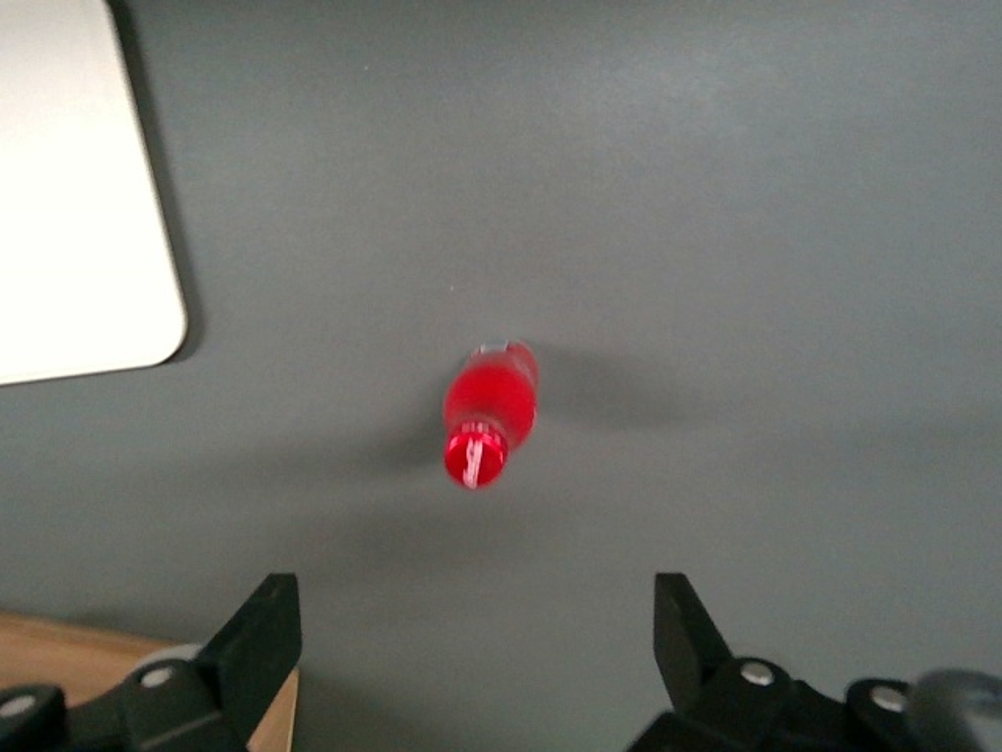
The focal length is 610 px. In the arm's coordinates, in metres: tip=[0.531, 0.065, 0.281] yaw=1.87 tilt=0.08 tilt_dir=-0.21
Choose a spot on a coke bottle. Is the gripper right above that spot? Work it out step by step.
Coke bottle: pixel (490, 409)
Where the gripper would land: (496, 449)
Error right in the picture ~ -0.004 m
Error up in the picture ~ 0.010 m
Picture right, in the arm's axes = (cos(yaw), sin(yaw)) = (cos(1.87), sin(1.87)) = (-0.295, 0.956)
Picture up, in the arm's axes = (-sin(yaw), cos(yaw)) = (-0.956, -0.295)
Move = error right * picture right + error up * picture up = -0.004 * (-0.295, 0.956) + 0.010 * (-0.956, -0.295) = (-0.008, -0.007) m
Target = tip + move = (0.531, 0.065) + (-0.008, -0.007) = (0.523, 0.058) m
Distance to move = sqrt((-0.008)**2 + (-0.007)**2) = 0.011 m
Lined up (within 0.02 m)? 0.011 < 0.02, so yes
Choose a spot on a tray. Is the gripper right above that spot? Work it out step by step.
Tray: pixel (79, 204)
Where the gripper would land: (496, 449)
Error right in the picture ~ -0.294 m
Error up in the picture ~ 0.124 m
Picture right, in the arm's axes = (cos(yaw), sin(yaw)) = (cos(1.87), sin(1.87)) = (-0.295, 0.956)
Picture up, in the arm's axes = (-sin(yaw), cos(yaw)) = (-0.956, -0.295)
Move = error right * picture right + error up * picture up = -0.294 * (-0.295, 0.956) + 0.124 * (-0.956, -0.295) = (-0.032, -0.318) m
Target = tip + move = (0.531, 0.065) + (-0.032, -0.318) = (0.499, -0.253) m
Distance to move = sqrt((-0.032)**2 + (-0.318)**2) = 0.320 m
Lined up (within 0.02 m)? 0.320 >= 0.02, so no
